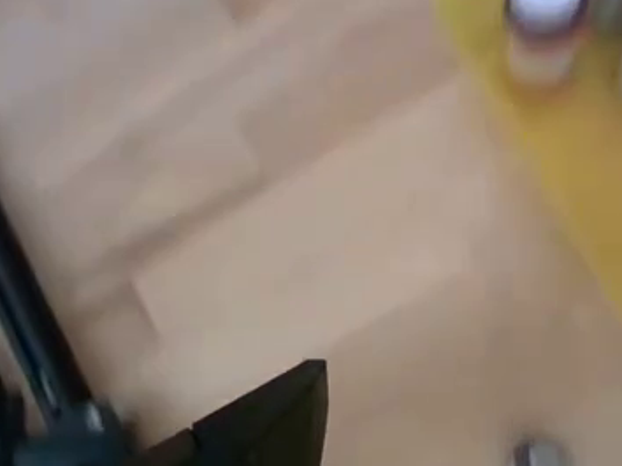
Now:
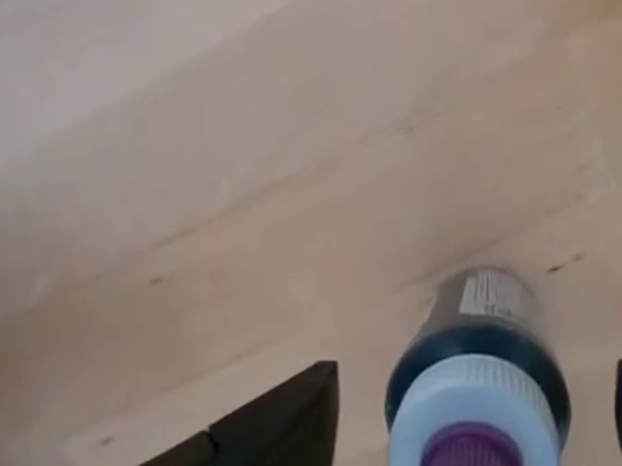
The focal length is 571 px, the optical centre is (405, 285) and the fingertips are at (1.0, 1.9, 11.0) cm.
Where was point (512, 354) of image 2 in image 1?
out of view
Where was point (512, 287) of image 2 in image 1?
[553, 455]
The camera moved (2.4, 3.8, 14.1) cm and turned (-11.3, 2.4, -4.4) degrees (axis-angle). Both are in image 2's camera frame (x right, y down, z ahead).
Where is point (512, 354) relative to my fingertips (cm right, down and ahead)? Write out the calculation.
Same point in image 1: out of view, so can't triangulate
Depth by eye ≈ 9.8 cm
Right of the camera = (x − centre x) × depth / focal length = (512 − 405) × 9.8 / 571 = 1.8 cm
Down from the camera = (y − centre y) × depth / focal length = (354 − 285) × 9.8 / 571 = 1.2 cm
From the fingertips = (right, down, depth) − fingertips = (1.8, 1.2, 9.8) − (1.0, 1.9, 11.0) = (0.8, -0.7, -1.2) cm
If I closed now, would that point be between the fingertips? maybe
